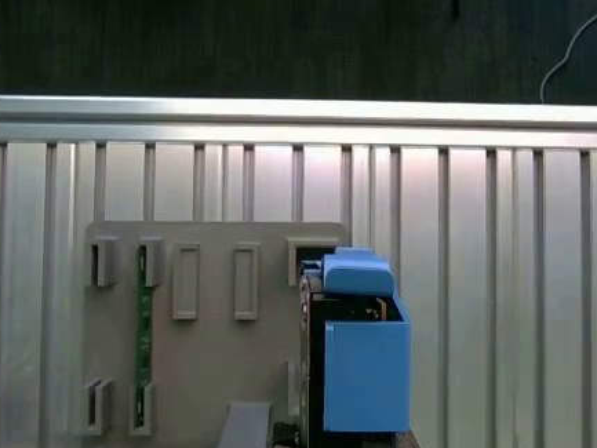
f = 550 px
Can you tell me whether the point at (575,44) or the point at (224,172) is closer to the camera?
=> the point at (224,172)
Can you tell me whether the point at (308,28) or the point at (139,365) is closer to the camera?
=> the point at (139,365)
Say how far the point at (317,152) is from the point at (308,28).
=> roughly 92.1 centimetres
Q: distance between the point at (575,44) and the point at (224,172)?
=> roughly 117.9 centimetres
If you stretched a string from the point at (139,365) straight to the point at (450,385), how long would it be?
=> roughly 24.4 centimetres
How far does the point at (534,246) lie from the point of view of this shot?
=> roughly 44.3 centimetres
distance from camera to the point at (450,385)?
=> roughly 43.9 centimetres
